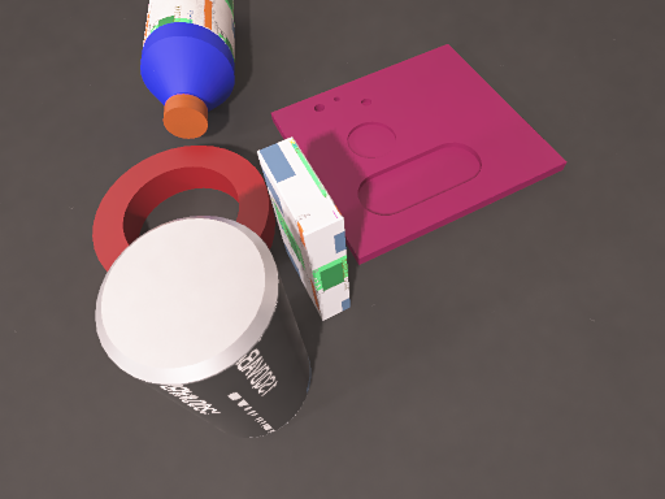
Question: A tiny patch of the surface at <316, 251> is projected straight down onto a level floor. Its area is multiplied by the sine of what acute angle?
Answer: 0 degrees.

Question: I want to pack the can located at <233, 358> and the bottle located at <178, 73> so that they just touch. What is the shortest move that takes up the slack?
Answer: 5.7 inches.

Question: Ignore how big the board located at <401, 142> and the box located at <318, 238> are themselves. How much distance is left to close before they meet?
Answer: 0.7 inches.

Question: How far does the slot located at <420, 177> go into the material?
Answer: 0.2 inches.

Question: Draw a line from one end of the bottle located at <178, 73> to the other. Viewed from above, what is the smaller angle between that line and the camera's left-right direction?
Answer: 83 degrees.

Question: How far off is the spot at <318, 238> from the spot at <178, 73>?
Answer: 7.7 inches.

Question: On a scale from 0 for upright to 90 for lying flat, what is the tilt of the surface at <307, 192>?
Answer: 90 degrees.

